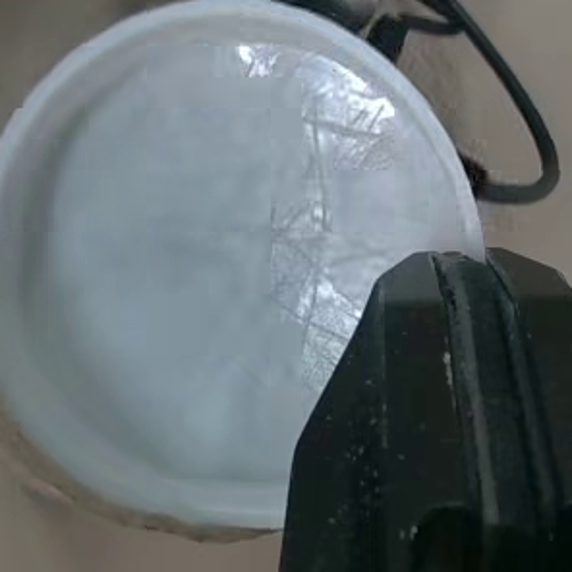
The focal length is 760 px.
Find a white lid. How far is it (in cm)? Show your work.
Location: (203, 192)
Opposite edges: (47, 452), (357, 40)
Apparent span = sqrt((357 - 47)^2 + (452 - 40)^2) = 516 px
Physical span ≈ 7.1 cm
Distance = focal length * physical span / apparent span = 760 * 7.1 / 516 = 10.5 cm
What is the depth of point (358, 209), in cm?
11.4
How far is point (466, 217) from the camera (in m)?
0.113
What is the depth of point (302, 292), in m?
0.112
